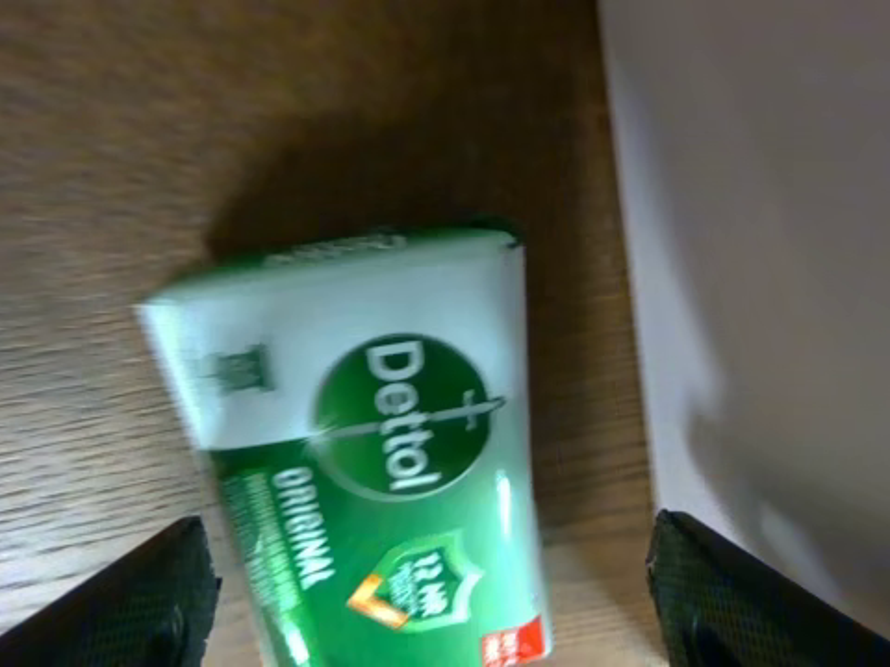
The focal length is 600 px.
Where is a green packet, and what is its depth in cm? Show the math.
Location: (340, 343)
Opposite edges: (212, 467), (527, 443)
Span in the image = √((527 − 212)² + (467 − 443)²) = 316 px
Physical span ≈ 5.0 cm
Depth = focal length × physical span / span in the image = 600 × 5.0 / 316 = 9.5 cm
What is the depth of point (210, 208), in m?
0.104
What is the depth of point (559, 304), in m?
0.118
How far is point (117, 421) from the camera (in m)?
0.117
